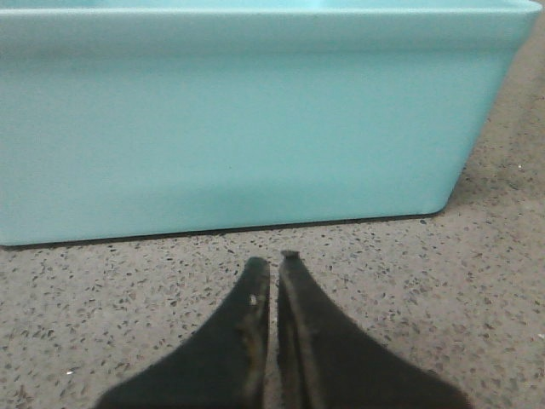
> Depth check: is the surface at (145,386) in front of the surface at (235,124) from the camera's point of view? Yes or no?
yes
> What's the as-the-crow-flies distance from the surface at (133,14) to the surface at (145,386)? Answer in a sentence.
My estimate is 11.6 cm.
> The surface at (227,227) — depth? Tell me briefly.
19.9 cm, roughly.
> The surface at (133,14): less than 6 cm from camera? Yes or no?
no
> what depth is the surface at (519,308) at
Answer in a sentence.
I'd estimate 17.5 cm.
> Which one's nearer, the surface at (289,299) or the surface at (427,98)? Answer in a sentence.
The surface at (289,299) is nearer the lens.
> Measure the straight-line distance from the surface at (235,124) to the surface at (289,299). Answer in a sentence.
It's about 9.1 cm.
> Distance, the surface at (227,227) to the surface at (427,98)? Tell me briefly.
About 10.4 cm apart.
